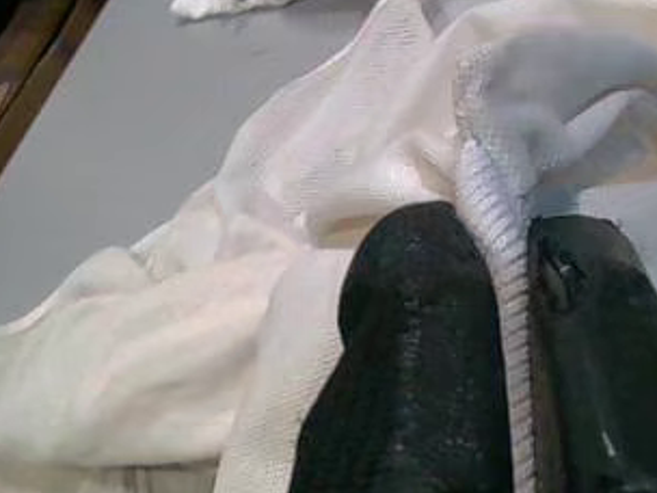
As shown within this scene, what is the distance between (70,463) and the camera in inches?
13.64

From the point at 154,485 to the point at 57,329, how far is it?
106 millimetres

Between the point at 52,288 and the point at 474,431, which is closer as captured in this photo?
the point at 474,431

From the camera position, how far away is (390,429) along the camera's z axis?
0.063 metres

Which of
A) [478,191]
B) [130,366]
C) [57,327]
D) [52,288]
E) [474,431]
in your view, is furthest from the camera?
[52,288]

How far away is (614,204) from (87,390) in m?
0.272

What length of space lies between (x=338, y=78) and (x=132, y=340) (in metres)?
0.163

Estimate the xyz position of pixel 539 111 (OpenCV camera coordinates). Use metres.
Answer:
(0.024, -0.016, 0.099)

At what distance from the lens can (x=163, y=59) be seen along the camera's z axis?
1.991ft

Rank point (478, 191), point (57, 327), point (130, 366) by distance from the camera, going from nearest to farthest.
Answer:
point (478, 191)
point (130, 366)
point (57, 327)

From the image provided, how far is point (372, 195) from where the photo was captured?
0.103 metres

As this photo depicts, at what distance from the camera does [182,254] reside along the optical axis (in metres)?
0.413

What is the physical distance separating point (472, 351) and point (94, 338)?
1.056 ft

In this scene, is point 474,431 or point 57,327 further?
point 57,327

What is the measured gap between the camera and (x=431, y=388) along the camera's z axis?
0.066 metres

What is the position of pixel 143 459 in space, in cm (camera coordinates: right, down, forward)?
(-6.1, 7.1, 30.7)

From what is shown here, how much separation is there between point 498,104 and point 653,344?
3.7 centimetres

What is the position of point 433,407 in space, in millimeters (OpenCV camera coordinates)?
(8, 12, 64)

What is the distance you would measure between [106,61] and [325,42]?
274mm

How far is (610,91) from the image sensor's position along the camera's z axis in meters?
0.115

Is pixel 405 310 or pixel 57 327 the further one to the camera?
pixel 57 327

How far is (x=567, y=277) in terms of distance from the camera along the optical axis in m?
0.075

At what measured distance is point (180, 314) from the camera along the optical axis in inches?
13.67
